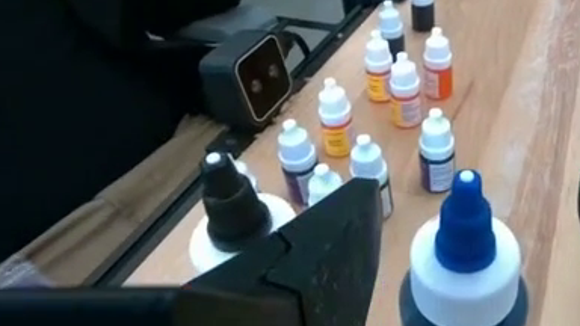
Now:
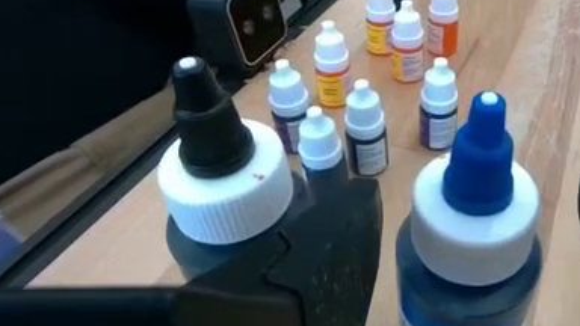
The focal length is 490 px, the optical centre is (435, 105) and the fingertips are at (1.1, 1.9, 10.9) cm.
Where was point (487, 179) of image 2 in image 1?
[471, 242]
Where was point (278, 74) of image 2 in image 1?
[286, 133]
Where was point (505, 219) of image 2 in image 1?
[490, 274]
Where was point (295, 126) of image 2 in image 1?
[304, 179]
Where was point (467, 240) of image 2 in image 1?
[458, 295]
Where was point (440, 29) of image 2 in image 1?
[435, 75]
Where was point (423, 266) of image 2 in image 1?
[423, 317]
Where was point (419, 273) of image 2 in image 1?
[420, 324]
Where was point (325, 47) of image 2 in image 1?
[328, 104]
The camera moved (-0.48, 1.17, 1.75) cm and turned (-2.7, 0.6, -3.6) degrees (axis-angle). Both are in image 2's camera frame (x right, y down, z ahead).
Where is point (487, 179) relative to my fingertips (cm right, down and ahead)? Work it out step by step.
Same point in image 1: (471, 242)
Lens distortion: small
Corrected for the turn = (471, 242) rotated by (2.7, -0.6, 3.6) degrees = (458, 219)
Parallax in y = 219 - 179 = 40 px
Pixels from centre = 219 - 105 = 114 px
Depth = (focal length * move down - pixels from centre * move ahead) / parallax = (490 * 1.17 - 114 * 1.75) / 40 = (573.3 - 199.5) / 40 = 373.8 / 40 = 9.3 cm
Right of the camera = (x - centre x) * depth / focal length = (487 - 435) * 9.3 / 490 = 1.0 cm
Down from the camera = (y - centre y) * depth / focal length = (179 - 105) * 9.3 / 490 = 1.4 cm
Offset = (right, down, depth) - fingertips = (1.0, 1.4, 9.3) - (1.1, 1.9, 10.9) = (-0.1, -0.5, -1.6) cm
Between the fingers? yes
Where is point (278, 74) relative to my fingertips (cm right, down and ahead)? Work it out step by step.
Same point in image 1: (286, 133)
Lens distortion: small
Corrected for the turn = (286, 133) rotated by (2.7, -0.6, 3.6) degrees = (280, 100)
Parallax in y = 100 - 74 = 26 px
Pixels from centre = 100 - 105 = -5 px
Depth = (focal length * move down - pixels from centre * move ahead) / parallax = (490 * 1.17 - (-5) * 1.75) / 26 = (573.3 - (-8.75)) / 26 = 582.05 / 26 = 22.4 cm
Right of the camera = (x - centre x) * depth / focal length = (278 - 435) * 22.4 / 490 = -7.2 cm
Down from the camera = (y - centre y) * depth / focal length = (74 - 105) * 22.4 / 490 = -1.4 cm
Offset = (right, down, depth) - fingertips = (-7.2, -1.4, 22.4) - (1.1, 1.9, 10.9) = (-8.3, -3.3, 11.5) cm
Between the fingers? no
